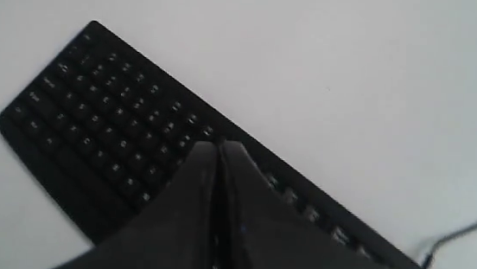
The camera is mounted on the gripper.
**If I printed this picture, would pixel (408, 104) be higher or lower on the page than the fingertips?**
Pixel (408, 104) is higher in the picture.

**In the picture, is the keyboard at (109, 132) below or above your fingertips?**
In the picture, the keyboard at (109, 132) is above the fingertips.

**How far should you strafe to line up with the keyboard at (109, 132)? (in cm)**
9.1 cm to the left, roughly.

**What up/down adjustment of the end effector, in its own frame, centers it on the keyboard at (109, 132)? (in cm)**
It's 10.8 cm down.

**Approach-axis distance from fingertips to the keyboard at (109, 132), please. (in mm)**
It's 243 mm.

